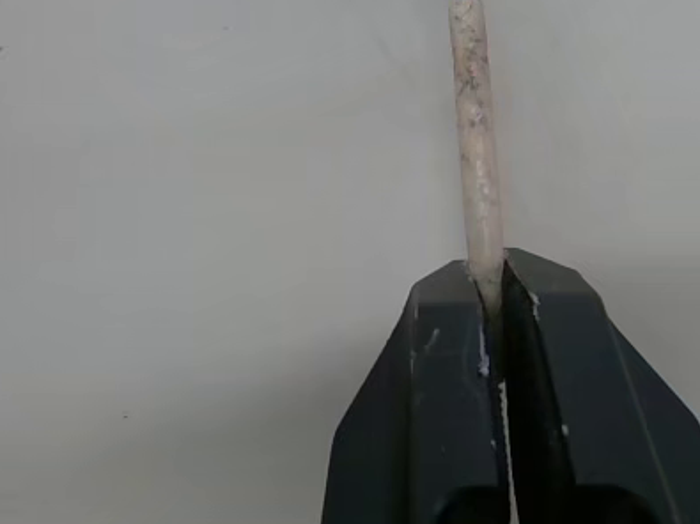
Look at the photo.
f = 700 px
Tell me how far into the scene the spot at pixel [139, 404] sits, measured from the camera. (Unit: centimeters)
about 11.3cm
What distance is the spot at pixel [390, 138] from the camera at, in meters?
about 0.118m
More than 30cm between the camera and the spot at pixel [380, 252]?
no
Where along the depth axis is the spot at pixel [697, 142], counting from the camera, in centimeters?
about 11.7cm
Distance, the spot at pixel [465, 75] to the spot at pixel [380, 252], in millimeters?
about 32mm
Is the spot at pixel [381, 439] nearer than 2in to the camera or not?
no
